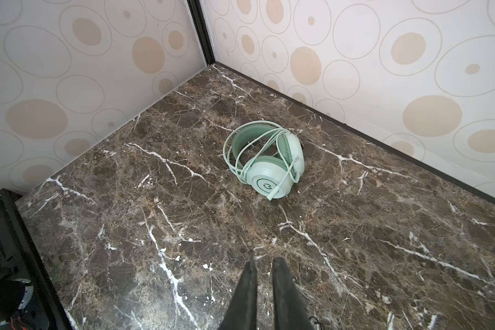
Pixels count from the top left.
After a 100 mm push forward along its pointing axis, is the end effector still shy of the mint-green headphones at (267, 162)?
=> Yes.
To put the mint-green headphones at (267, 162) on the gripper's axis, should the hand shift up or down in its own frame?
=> Down.
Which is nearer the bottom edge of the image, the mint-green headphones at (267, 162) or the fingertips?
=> The fingertips.
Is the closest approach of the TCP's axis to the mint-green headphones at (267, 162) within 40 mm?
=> No.
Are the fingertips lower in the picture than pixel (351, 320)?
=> No.
